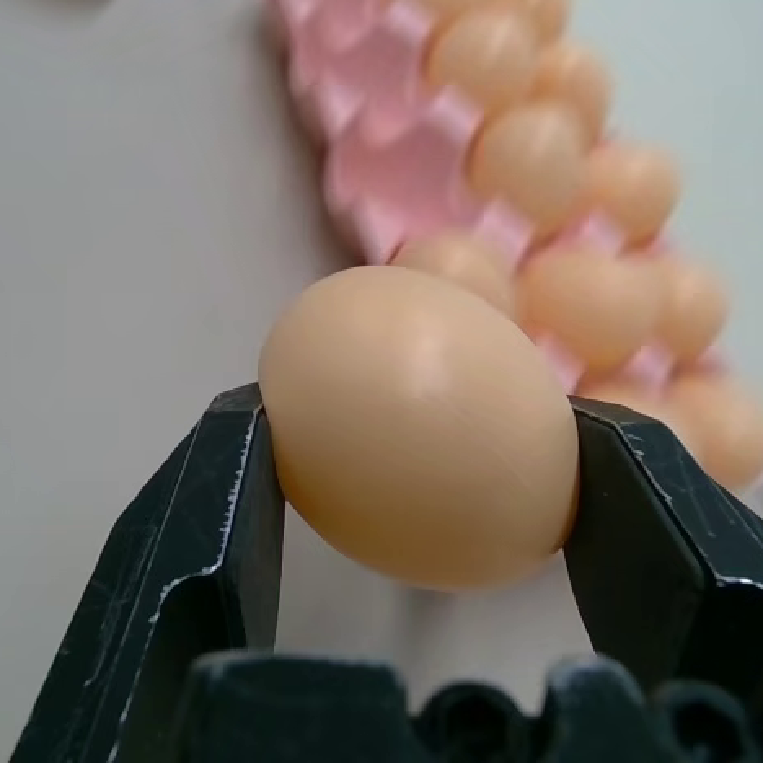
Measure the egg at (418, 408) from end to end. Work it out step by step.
Physical size ≈ 4.5 cm
Opposite edges: (390, 266), (454, 589)
Size in the image = √((454 - 390)² + (589 - 266)²) = 329 px
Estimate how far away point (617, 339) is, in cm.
19.4
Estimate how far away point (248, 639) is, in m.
0.064
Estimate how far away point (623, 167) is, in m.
0.233
